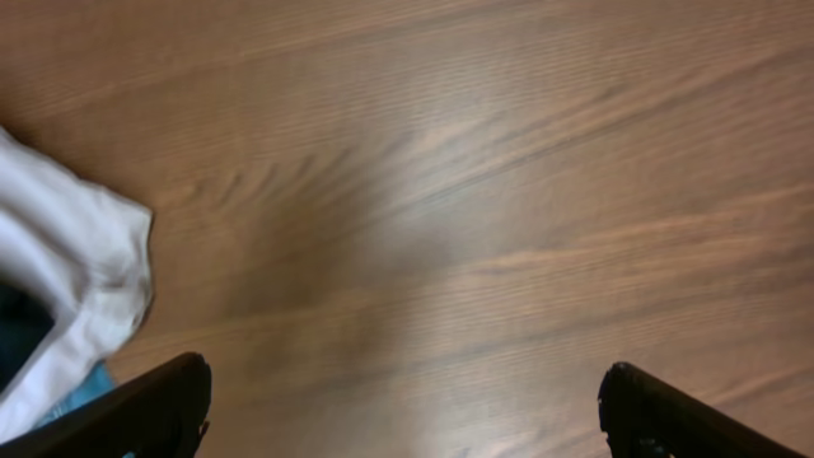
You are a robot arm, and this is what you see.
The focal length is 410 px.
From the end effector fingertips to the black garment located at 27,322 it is eleven inches.
